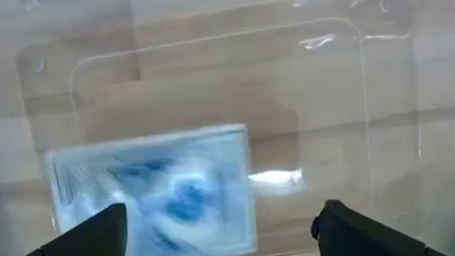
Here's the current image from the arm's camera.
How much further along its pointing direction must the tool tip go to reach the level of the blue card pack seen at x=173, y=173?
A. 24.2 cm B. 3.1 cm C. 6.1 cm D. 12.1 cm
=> C. 6.1 cm
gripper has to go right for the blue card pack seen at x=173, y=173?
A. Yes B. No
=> B. No
